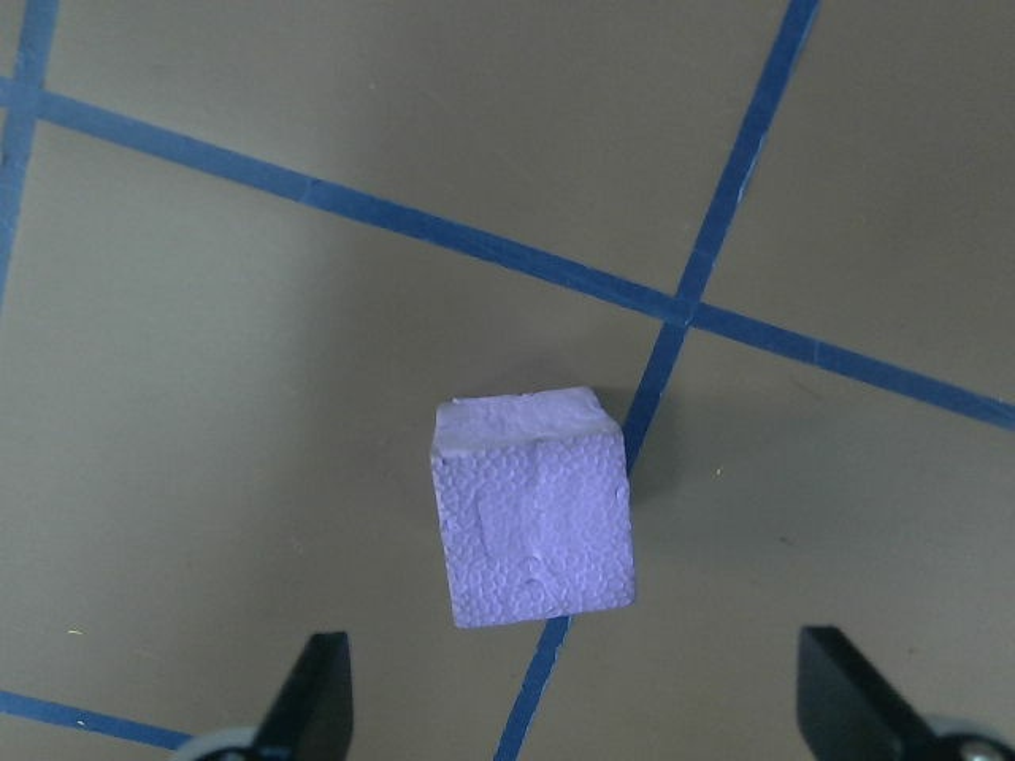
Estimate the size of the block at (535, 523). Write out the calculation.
Physical span ≈ 7.7 cm
Opposite edges: (520, 397), (547, 617)
Span in the image = √((547 - 520)² + (617 - 397)²) = 222 px
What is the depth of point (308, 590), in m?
0.29
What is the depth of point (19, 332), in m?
0.27
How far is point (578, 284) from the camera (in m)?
0.27
